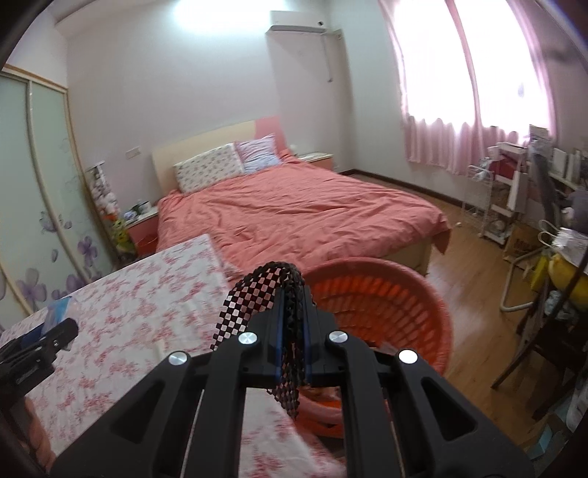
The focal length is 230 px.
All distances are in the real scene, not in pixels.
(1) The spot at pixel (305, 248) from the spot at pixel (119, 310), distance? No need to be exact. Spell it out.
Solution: sixty-eight centimetres
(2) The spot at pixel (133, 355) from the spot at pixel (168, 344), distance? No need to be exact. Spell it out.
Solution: seven centimetres
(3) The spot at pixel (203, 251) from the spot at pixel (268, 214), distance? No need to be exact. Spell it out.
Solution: eighty-one centimetres
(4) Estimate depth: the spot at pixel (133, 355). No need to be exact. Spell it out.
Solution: twenty-five centimetres
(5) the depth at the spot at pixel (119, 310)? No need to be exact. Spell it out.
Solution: thirty-five centimetres
